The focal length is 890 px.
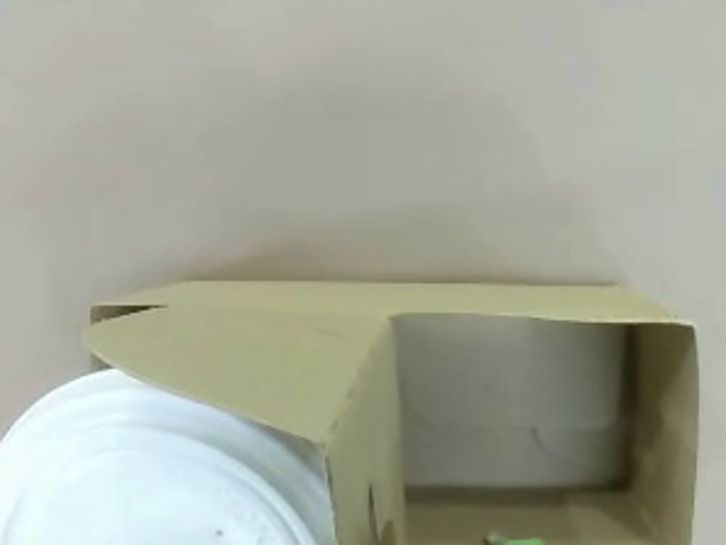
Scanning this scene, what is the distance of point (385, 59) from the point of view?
0.341m

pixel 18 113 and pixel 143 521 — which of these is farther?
pixel 18 113

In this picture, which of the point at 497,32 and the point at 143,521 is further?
the point at 497,32

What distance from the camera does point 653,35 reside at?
334 millimetres

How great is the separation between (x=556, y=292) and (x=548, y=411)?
0.052 meters

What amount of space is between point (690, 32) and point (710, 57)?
13 millimetres

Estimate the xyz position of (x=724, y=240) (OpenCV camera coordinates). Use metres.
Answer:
(0.144, -0.015, 0.336)

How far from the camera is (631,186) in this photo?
33.7cm

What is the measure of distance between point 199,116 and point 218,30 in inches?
1.39

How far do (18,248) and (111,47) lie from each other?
91 mm

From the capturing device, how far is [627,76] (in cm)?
33.5

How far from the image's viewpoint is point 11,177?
352mm

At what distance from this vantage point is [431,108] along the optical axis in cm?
34.1

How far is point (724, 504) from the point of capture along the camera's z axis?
340mm

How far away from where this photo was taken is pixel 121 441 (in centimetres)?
18.1

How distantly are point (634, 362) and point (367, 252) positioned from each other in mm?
114

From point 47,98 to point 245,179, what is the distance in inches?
3.63

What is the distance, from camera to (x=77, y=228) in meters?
0.351

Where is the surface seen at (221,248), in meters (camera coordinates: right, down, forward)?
(-0.056, -0.010, 0.348)

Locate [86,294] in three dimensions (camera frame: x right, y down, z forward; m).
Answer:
(-0.113, 0.007, 0.351)

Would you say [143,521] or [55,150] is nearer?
[143,521]
